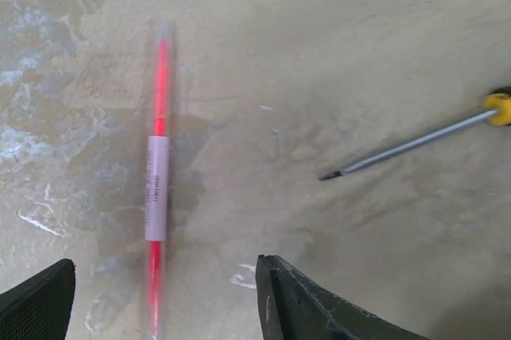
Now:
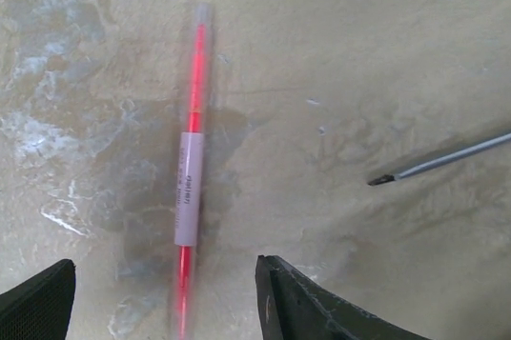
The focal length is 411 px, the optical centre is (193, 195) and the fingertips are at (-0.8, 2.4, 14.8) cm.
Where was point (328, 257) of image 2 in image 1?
[287, 248]
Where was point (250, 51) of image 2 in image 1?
[208, 63]
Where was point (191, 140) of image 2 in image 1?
[157, 143]
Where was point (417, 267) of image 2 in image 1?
[367, 254]
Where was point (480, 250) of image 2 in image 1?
[422, 237]
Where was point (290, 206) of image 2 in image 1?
[250, 202]
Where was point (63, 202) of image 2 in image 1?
[39, 204]
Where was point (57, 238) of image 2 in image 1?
[34, 239]
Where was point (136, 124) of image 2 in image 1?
[107, 130]
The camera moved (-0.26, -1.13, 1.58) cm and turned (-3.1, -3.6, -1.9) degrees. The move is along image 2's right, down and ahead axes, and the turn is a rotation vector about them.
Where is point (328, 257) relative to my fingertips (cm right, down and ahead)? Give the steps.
In image 1: (287, 248)
Lens distortion: small
With the camera's turn undone = (287, 248) rotated by (3.1, 3.6, 1.9) degrees = (313, 230)
Parallax in y = 230 - 257 = -27 px
Pixels from centre = 230 - 195 = 35 px
Depth = (focal length * move down - pixels from centre * move ahead) / parallax = (411 * (-1.13) - 35 * 1.58) / (-27) = (-464.43 - 55.3) / (-27) = -519.73 / (-27) = 19.2 cm
Right of the camera = (x - centre x) * depth / focal length = (328 - 193) * 19.2 / 411 = 6.3 cm
Down from the camera = (y - centre y) * depth / focal length = (257 - 195) * 19.2 / 411 = 2.9 cm
From the fingertips = (right, down, depth) - fingertips = (6.3, 2.9, 19.2) - (-0.8, 2.4, 14.8) = (7.1, 0.5, 4.4) cm
Would closing now pinch that exact spot? no
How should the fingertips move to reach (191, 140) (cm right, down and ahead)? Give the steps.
In image 1: (157, 143)
Lens distortion: small
With the camera's turn undone = (157, 143) rotated by (3.1, 3.6, 1.9) degrees = (185, 120)
Parallax in y = 120 - 140 = -20 px
Pixels from centre = 120 - 195 = -75 px
Depth = (focal length * move down - pixels from centre * move ahead) / parallax = (411 * (-1.13) - (-75) * 1.58) / (-20) = (-464.43 - (-118.5)) / (-20) = -345.93 / (-20) = 17.3 cm
Right of the camera = (x - centre x) * depth / focal length = (191 - 193) * 17.3 / 411 = -0.1 cm
Down from the camera = (y - centre y) * depth / focal length = (140 - 195) * 17.3 / 411 = -2.3 cm
From the fingertips = (right, down, depth) - fingertips = (-0.1, -2.3, 17.3) - (-0.8, 2.4, 14.8) = (0.7, -4.7, 2.5) cm
Would closing now pinch that exact spot? no
